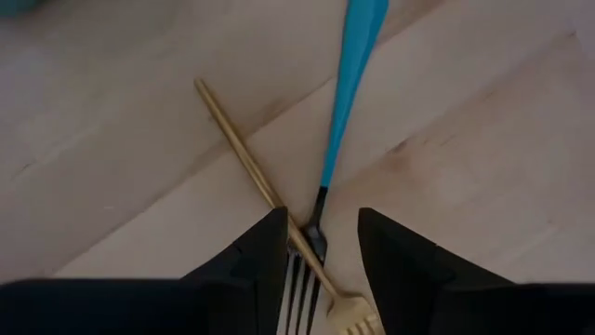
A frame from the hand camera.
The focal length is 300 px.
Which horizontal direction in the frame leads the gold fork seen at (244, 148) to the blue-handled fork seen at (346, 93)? right
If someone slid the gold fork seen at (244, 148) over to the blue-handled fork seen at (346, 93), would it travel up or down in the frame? up
